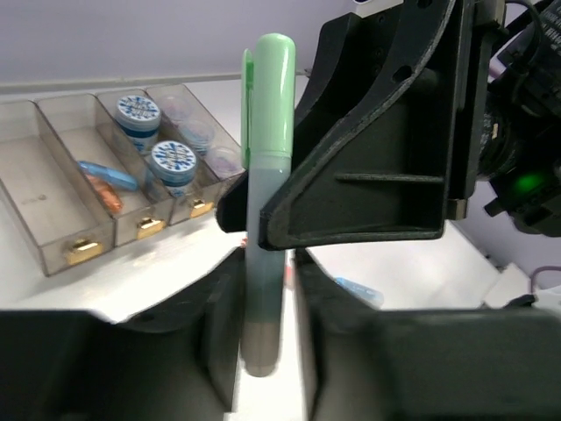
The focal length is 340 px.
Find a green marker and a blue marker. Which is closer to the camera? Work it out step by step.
Green marker: pixel (267, 72), depth ~ 11.5 cm
Blue marker: pixel (116, 177), depth ~ 46.5 cm
Comparison: 11.5 < 46.5
Answer: green marker
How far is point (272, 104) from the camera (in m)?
0.12
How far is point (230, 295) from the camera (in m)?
0.10
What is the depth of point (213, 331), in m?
0.08
